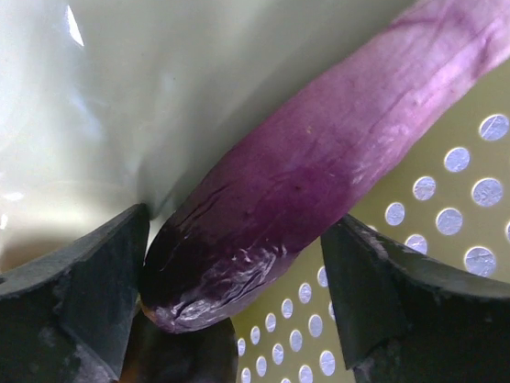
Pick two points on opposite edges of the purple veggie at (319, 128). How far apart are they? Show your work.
Real size ~ 3.4 cm
Opposite edges: (291, 98), (373, 184)
Size in pixels = sqrt((373 - 291)**2 + (184 - 98)**2) = 119 px
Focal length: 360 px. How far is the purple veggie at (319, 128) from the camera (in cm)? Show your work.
Distance from the camera = focal length * real size / size in pixels = 360 * 3.4 / 119 = 10.3 cm
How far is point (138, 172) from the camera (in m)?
0.134
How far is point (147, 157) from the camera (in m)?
0.130
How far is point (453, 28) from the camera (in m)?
0.088
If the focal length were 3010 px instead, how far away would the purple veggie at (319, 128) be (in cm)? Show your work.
Distance from the camera = focal length * real size / size in pixels = 3010 * 3.4 / 119 = 86.0 cm
